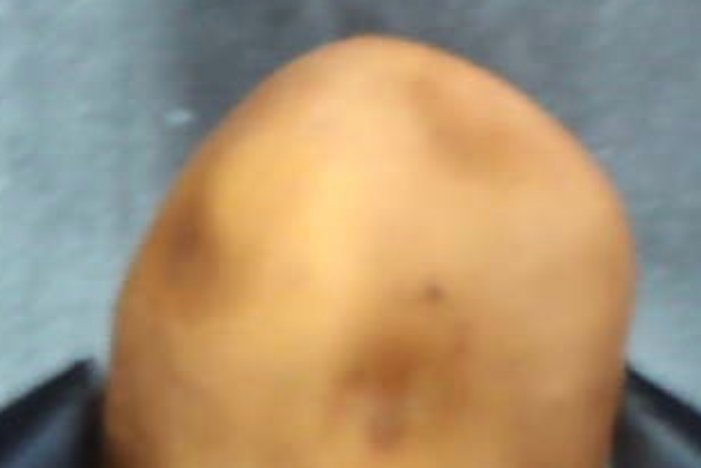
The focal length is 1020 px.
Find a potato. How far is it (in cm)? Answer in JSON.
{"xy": [362, 387], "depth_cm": 9.3}
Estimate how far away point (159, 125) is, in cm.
16.2
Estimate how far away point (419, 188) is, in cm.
9.9
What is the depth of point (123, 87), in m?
0.162
